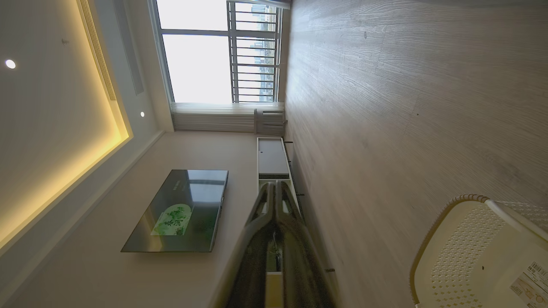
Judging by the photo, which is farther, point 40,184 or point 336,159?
point 40,184

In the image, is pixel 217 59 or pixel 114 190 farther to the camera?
pixel 217 59

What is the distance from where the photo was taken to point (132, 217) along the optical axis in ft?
7.054

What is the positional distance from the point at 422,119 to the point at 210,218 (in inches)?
74.03

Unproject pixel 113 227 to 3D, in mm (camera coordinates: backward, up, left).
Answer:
(-2040, -729, 1575)

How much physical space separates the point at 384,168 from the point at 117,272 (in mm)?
2080

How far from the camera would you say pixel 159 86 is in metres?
3.810

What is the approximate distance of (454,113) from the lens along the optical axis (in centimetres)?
52.0

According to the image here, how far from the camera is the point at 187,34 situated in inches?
148.00

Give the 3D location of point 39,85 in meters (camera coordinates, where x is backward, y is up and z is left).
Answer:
(-2.023, 0.689, 2.379)

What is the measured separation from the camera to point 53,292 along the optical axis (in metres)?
1.495

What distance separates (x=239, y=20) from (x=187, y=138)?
7.330 ft

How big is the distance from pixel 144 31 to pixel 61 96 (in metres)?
1.845

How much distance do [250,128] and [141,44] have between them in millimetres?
2326

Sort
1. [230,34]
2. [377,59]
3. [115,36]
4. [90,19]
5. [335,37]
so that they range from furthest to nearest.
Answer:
[230,34] > [115,36] > [90,19] > [335,37] > [377,59]

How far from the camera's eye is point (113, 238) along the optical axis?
1.923m

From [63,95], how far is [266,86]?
9.405ft

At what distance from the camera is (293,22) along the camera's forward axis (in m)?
2.847

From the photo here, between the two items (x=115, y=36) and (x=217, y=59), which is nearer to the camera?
(x=115, y=36)

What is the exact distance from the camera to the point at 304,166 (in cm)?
226.3

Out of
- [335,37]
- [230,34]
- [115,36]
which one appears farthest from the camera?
[230,34]

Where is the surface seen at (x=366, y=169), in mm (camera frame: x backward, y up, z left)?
(-976, -75, -431)

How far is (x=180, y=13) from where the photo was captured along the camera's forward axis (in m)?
3.626
